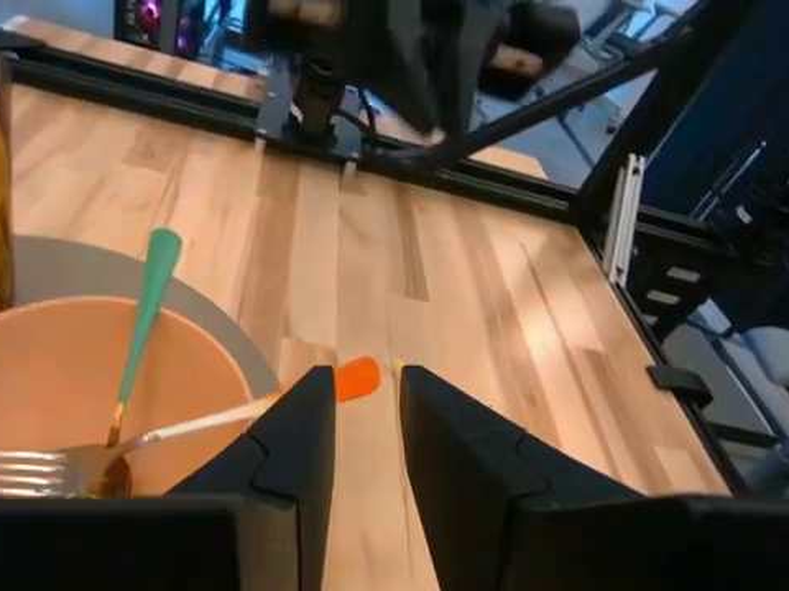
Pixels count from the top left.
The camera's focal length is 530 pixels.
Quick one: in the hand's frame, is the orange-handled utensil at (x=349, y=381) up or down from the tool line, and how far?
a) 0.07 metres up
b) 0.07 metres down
b) 0.07 metres down
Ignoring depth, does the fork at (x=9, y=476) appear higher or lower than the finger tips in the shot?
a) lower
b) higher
a) lower
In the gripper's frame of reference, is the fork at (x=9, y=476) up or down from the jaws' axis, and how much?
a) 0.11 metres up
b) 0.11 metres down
b) 0.11 metres down
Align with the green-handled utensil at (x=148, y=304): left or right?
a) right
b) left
b) left
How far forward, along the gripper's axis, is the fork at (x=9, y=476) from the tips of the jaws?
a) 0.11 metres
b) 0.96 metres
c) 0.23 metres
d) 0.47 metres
a) 0.11 metres
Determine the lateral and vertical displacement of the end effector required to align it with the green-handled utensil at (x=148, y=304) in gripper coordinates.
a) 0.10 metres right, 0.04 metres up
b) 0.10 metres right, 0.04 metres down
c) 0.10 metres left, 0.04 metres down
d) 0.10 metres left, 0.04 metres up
c) 0.10 metres left, 0.04 metres down
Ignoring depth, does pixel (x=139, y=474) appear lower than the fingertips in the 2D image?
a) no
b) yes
b) yes
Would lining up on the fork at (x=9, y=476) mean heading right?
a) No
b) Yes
a) No
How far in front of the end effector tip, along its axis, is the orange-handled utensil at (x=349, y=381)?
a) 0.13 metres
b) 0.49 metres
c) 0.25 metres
a) 0.13 metres
